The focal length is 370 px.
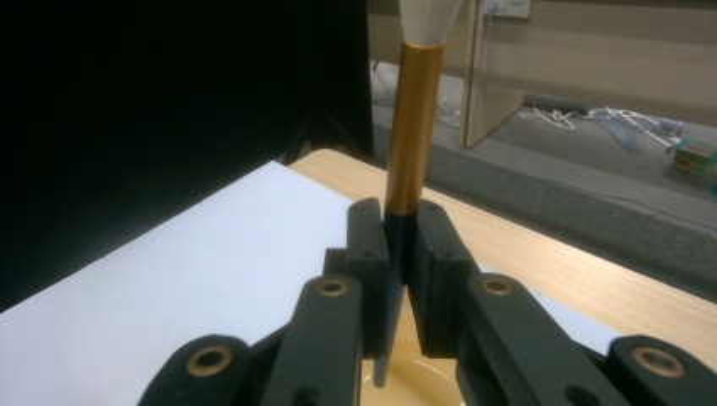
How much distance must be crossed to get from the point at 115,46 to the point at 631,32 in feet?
4.89

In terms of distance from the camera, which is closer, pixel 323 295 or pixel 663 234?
pixel 323 295

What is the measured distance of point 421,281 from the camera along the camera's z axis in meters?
0.08

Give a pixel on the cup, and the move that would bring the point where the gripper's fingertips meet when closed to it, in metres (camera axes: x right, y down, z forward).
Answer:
[415,384], offset (0.034, 0.129, 0.161)

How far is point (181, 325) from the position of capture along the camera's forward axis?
337mm

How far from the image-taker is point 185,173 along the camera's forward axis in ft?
3.53

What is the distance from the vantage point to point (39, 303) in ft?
1.22

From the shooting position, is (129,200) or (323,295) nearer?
(323,295)

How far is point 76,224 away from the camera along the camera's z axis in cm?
87.3

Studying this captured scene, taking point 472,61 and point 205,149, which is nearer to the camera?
point 205,149

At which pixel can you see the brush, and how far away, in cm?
(411, 144), 8.1 cm

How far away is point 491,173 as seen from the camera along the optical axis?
168.5 cm

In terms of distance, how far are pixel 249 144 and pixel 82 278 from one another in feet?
2.97

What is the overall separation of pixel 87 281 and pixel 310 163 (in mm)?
319

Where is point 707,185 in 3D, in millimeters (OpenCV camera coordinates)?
(1392, -69, 1455)

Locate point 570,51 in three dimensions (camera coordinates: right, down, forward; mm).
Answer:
(771, -548, 1323)

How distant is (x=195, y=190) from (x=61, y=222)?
347 mm

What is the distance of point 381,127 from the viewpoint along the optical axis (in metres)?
2.02

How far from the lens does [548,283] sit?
0.36 m
